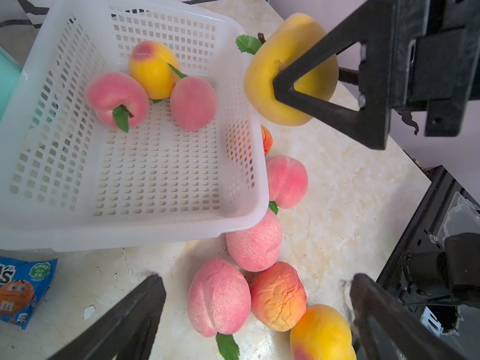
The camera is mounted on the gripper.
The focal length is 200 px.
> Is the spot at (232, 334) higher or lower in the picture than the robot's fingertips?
lower
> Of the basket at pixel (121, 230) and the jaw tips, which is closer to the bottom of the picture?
the jaw tips
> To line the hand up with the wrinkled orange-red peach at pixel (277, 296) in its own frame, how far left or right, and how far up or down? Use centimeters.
2.8 to the right and 14.6 down
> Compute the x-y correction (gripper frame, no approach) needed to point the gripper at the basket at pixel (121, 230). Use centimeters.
12.4 to the left and 4.1 down
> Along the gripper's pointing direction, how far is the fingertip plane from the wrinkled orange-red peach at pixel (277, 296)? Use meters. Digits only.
0.091
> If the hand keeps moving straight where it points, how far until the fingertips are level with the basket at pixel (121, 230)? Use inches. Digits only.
3.2
